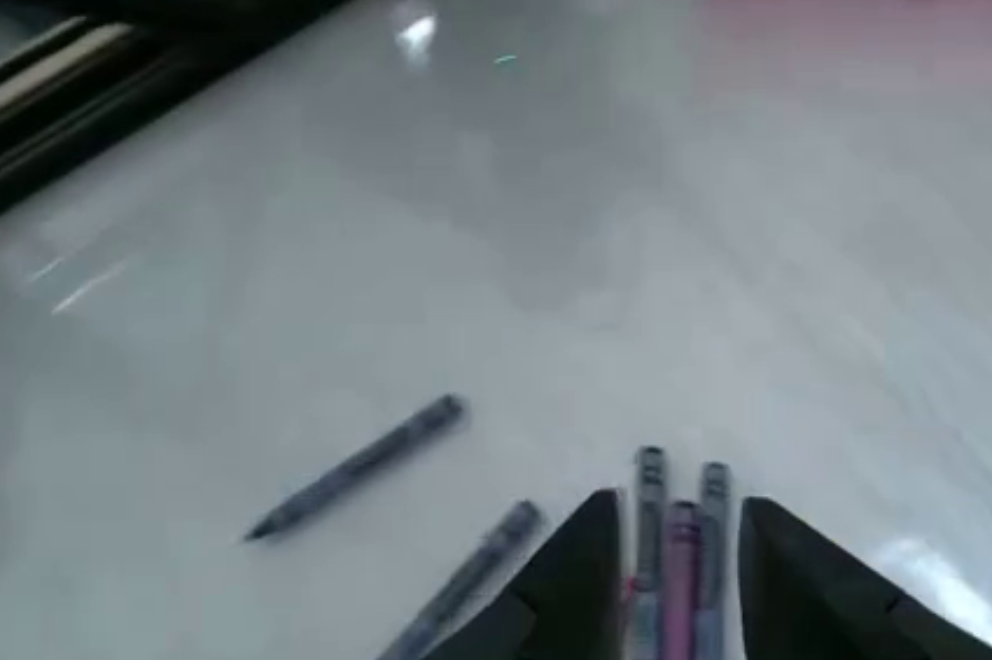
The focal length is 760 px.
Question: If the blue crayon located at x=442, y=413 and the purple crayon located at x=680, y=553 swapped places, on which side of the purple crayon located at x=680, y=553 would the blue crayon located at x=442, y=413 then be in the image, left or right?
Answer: Right.

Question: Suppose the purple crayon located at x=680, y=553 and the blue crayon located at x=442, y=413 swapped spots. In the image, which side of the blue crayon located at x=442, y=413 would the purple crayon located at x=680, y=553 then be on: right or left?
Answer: Left.

